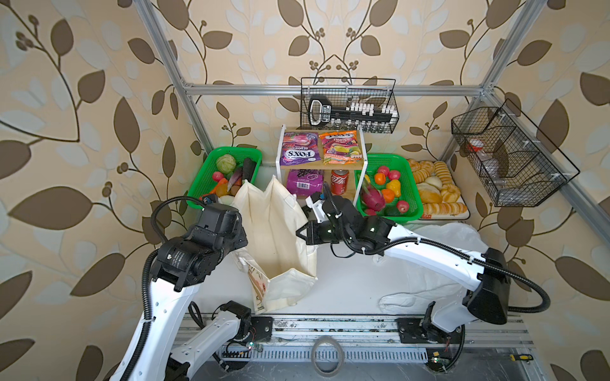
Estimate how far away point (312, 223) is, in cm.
61.7
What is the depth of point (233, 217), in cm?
47.0
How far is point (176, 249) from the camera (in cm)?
39.2
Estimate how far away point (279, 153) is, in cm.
76.8
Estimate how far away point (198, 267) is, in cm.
38.6
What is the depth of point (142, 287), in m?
0.372
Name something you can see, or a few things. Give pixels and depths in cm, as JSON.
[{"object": "orange fruit candy bag", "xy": [337, 149], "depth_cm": 77.0}, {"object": "green cabbage", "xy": [226, 163], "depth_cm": 112.2}, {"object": "purple Fox's candy bag", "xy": [295, 150], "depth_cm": 78.1}]
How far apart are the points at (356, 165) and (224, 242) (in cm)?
46.3
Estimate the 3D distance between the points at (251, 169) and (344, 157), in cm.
54.3
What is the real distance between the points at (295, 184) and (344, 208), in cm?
35.6
